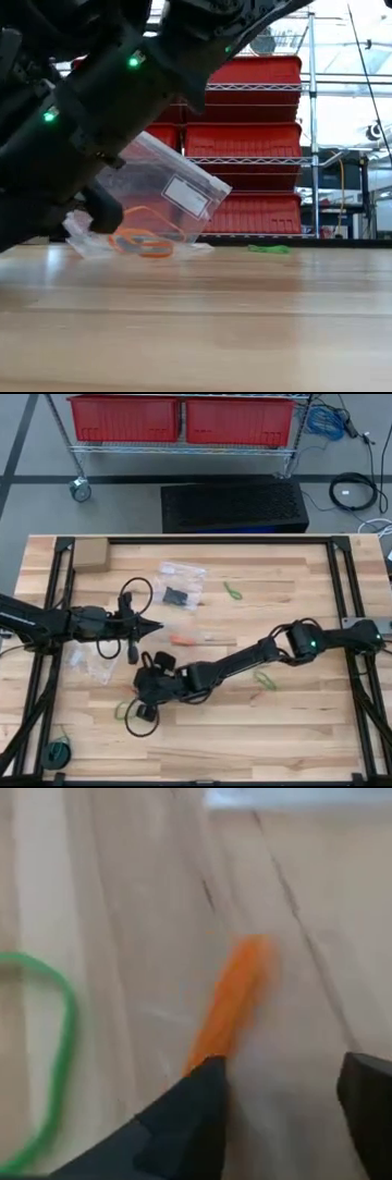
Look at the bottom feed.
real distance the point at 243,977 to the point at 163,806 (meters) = 0.063
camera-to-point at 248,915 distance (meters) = 0.119
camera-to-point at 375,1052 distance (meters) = 0.098
